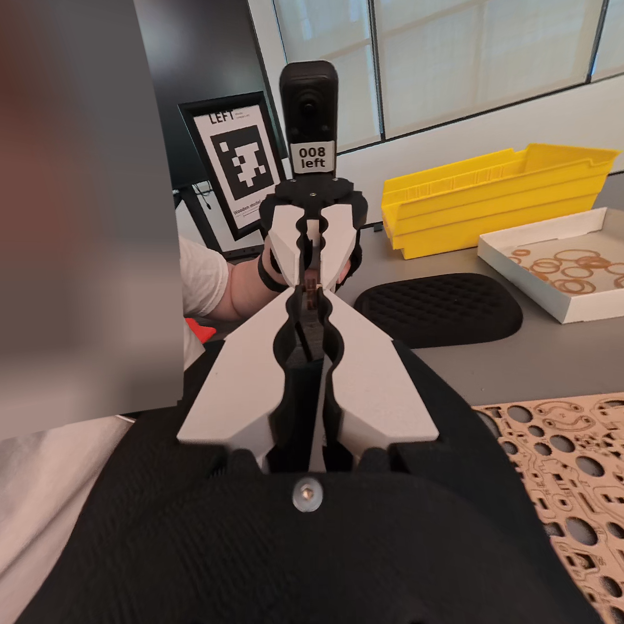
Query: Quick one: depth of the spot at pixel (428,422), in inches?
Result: Around 2.6 in
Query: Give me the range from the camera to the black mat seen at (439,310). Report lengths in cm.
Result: Around 30.6 cm
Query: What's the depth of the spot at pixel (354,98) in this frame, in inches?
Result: Around 90.2 in
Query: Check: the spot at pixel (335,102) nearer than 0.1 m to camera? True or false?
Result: False
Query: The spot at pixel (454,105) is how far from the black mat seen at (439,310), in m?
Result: Around 2.815 m
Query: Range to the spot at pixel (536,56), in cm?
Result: Around 201.0 cm
